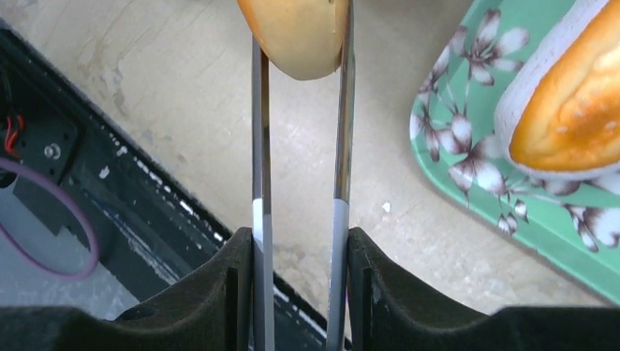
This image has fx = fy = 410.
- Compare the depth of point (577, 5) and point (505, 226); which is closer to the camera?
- point (577, 5)
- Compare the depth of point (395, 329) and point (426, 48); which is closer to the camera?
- point (395, 329)
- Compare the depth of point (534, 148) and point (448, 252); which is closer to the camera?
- point (534, 148)
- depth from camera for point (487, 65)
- approximately 22.4cm
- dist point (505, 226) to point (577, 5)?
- approximately 11.2cm
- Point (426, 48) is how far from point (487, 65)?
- approximately 3.5cm
